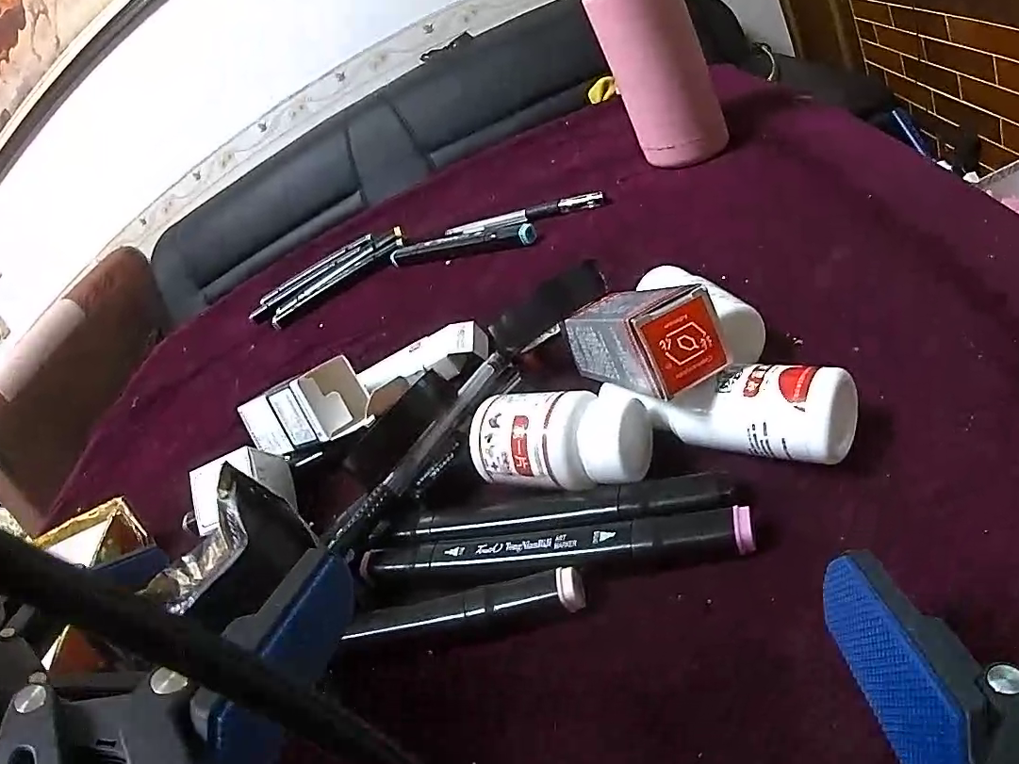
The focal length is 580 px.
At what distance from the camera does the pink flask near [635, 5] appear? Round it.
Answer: Roughly 0.32 meters
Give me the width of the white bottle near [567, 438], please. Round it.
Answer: Roughly 0.03 meters
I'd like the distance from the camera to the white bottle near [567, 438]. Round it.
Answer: Roughly 0.20 meters
